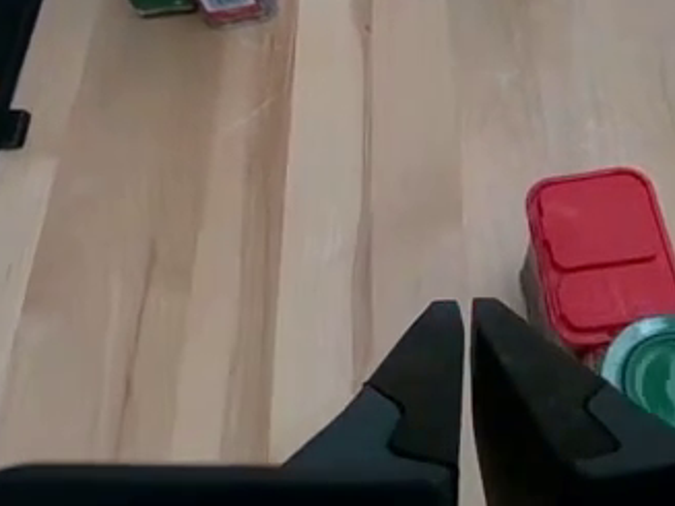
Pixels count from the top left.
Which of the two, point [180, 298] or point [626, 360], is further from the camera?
point [180, 298]

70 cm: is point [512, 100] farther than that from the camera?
nope

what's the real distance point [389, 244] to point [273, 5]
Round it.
18 cm

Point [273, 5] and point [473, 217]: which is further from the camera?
point [273, 5]

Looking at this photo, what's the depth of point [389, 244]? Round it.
34 cm

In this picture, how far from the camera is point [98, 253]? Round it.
37 cm

